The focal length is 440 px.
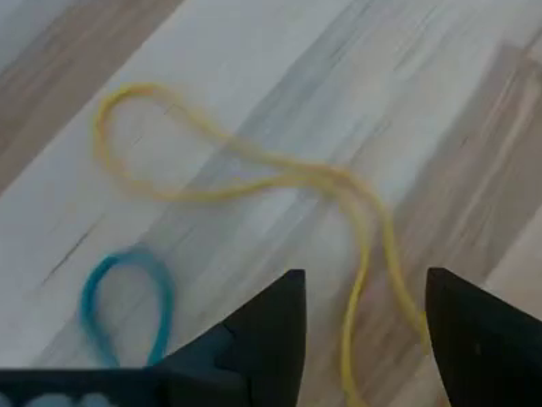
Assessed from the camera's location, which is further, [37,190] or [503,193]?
[37,190]

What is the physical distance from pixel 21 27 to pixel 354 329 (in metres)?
0.145

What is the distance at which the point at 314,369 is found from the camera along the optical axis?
0.409 feet

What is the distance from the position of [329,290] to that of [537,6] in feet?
0.376

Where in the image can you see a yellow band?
(260, 179)

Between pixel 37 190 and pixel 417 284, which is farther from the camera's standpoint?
pixel 37 190

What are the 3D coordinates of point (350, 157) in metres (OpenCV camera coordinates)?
(0.025, -0.014, 0.135)

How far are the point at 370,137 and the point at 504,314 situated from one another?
74mm

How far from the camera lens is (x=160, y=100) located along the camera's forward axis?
147 millimetres

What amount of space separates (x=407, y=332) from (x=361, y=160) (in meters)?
0.053

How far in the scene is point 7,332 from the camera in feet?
0.458

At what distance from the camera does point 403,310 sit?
0.124m

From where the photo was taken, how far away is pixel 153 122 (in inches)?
5.74

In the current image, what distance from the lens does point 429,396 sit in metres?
0.119

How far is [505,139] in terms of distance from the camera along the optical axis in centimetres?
12.9

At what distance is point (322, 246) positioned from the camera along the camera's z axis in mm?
131

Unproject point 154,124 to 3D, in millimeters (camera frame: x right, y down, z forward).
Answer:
(-36, -25, 146)

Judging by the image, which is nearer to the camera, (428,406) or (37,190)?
(428,406)
